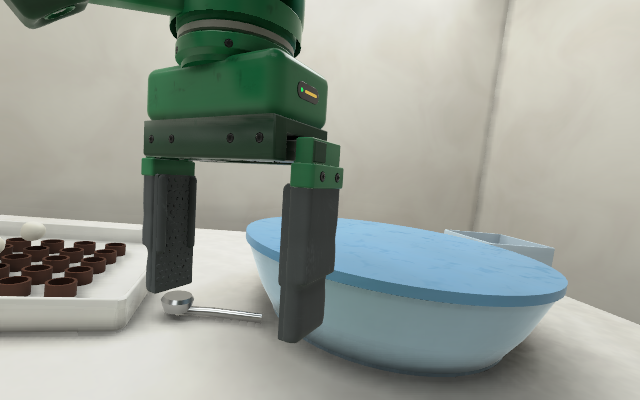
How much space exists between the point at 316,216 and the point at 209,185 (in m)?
1.50

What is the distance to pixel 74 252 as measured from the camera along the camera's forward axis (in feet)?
2.30

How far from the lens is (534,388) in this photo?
1.493ft

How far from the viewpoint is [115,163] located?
1.44 metres

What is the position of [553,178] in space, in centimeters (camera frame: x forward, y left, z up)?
(151.9, -110.5, 10.2)

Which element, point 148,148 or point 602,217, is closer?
point 148,148

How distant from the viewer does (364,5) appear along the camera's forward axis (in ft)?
5.44

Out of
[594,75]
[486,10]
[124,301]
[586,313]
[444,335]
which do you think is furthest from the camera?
[486,10]

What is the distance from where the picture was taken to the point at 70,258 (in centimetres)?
69.8

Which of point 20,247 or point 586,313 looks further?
point 586,313

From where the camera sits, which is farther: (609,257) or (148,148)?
(609,257)

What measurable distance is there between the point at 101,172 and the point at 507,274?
1583 millimetres

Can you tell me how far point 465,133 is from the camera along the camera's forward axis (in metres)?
1.90

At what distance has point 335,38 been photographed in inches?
64.45

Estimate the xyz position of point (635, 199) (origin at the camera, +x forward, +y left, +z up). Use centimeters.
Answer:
(120.4, -118.4, 0.2)

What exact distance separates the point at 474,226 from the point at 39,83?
230.1 centimetres

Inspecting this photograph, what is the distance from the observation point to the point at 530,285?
1.466 ft

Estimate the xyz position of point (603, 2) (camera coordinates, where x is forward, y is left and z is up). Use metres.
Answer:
(1.382, -1.221, 0.851)

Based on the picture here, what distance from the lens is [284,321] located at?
0.492 ft

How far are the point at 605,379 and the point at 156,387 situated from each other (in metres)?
0.65

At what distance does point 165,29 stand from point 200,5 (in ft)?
5.20

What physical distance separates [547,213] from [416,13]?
1231mm

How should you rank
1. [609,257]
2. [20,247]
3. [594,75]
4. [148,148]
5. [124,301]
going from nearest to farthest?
[148,148] → [124,301] → [20,247] → [609,257] → [594,75]
